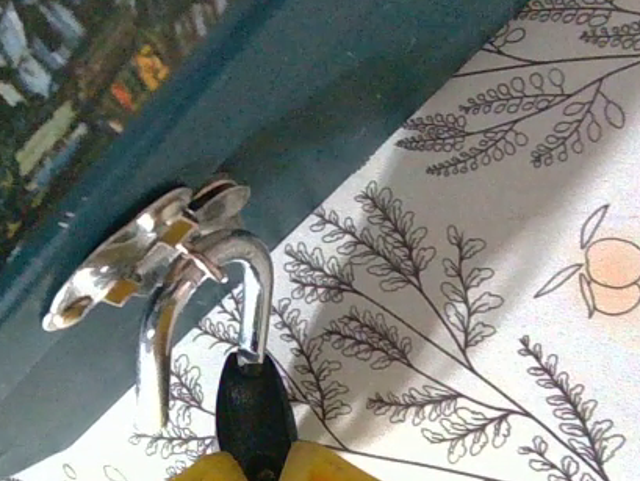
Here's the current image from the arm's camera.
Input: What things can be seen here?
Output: There is a dark teal object with a colorful picture, a silver latch fitting, what looks like an open padlock with a black part, yellow gripper fingers, and a white surface with a plant print.
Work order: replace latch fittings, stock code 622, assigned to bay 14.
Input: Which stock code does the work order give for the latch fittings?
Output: The work order gives stock code 622.
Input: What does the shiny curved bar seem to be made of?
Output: It seems to be made of silver-colored metal.
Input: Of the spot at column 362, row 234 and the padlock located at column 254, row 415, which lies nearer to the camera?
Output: the padlock located at column 254, row 415
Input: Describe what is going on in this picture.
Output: Yellow gripper fingers at the bottom edge are at the black part of what looks like an open padlock. Its curved shackle is by a shiny fitting on a dark teal object with a colorful, painting-like picture. Behind it is a white surface printed with leafy branches and an orange-colored fruit.
